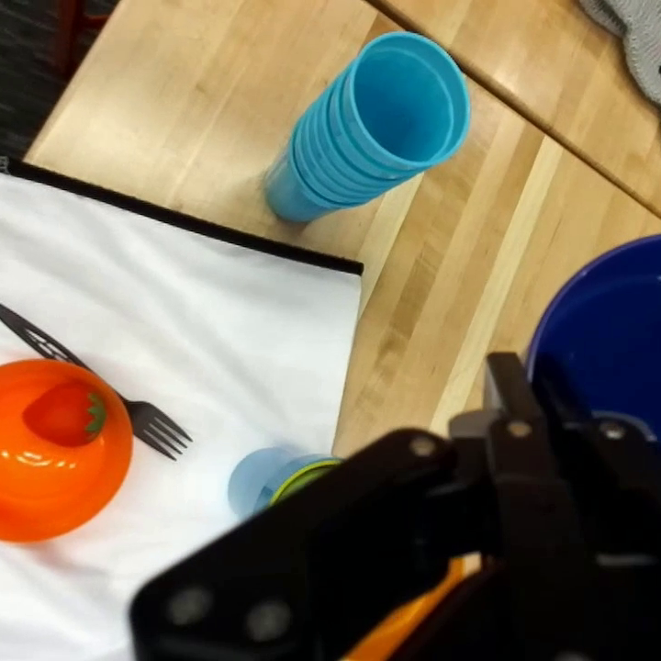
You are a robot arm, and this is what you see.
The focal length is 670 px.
**Is this statement true or false: the orange bowl at pixel x=22, y=487 is larger than the red strawberry at pixel x=66, y=411 in real life?**
true

**Comparing the red strawberry at pixel x=66, y=411 with the orange bowl at pixel x=22, y=487, is it an error to call the red strawberry at pixel x=66, y=411 the larger one?**
yes

**To push the white cloth at pixel x=206, y=322 off the nearer of the photo's left and right edges, which side of it do I poke, right or left?**
right

**If the image is split into two equal columns numbered 0 and 1 from the right, which holds the orange bowl at pixel x=22, y=487, column 1 or column 0?**
column 1

